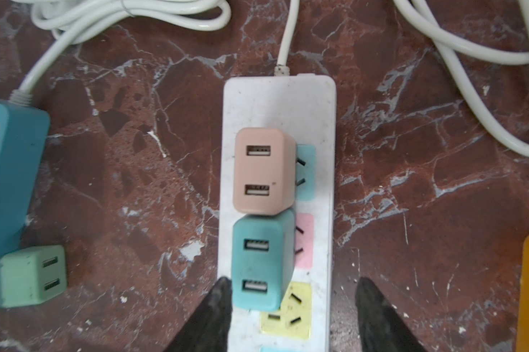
### Tell me, which is closer to the gripper's fingertips: the teal plug near (260, 261) or the pink plug near (263, 172)?
[A] the teal plug
[B] the pink plug
A

### The white power strip won't move. To reach it, does the pink plug near (263, 172) go up or down in the image?
[A] up
[B] down
A

